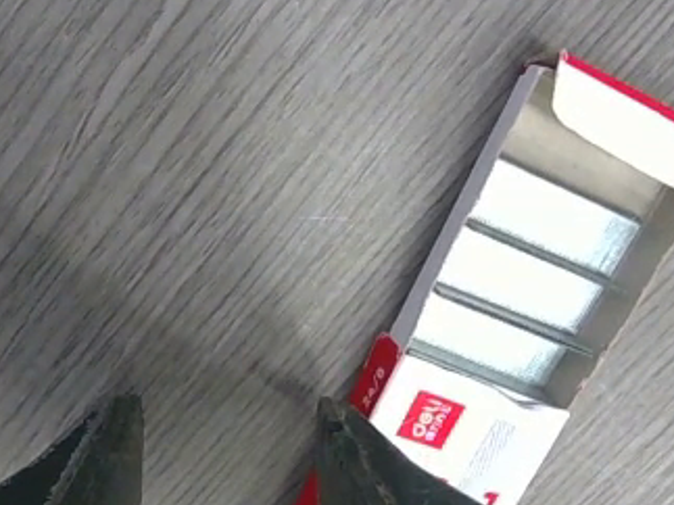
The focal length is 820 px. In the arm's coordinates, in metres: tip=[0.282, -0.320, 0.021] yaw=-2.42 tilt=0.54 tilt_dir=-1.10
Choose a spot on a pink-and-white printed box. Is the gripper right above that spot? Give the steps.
Pink-and-white printed box: at (591, 174)
Spot straight below the gripper: (221, 401)
Error right in the picture ≈ 0.067 m
Error up in the picture ≈ 0.042 m
Picture right, in the arm's axes = (cos(yaw), sin(yaw)) = (cos(-2.42), sin(-2.42)) = (-0.751, -0.661)
Picture up, in the arm's axes = (-sin(yaw), cos(yaw)) = (0.661, -0.751)
Move = error right · picture right + error up · picture up = 0.067 · (-0.751, -0.661) + 0.042 · (0.661, -0.751) = (-0.023, -0.076) m
New position = tip + move = (0.282, -0.320) + (-0.023, -0.076) = (0.259, -0.396) m
Distance to move = √((-0.023)² + (-0.076)²) = 0.079 m
Lined up (within 0.02 m)? 0.079 ≥ 0.02, so no
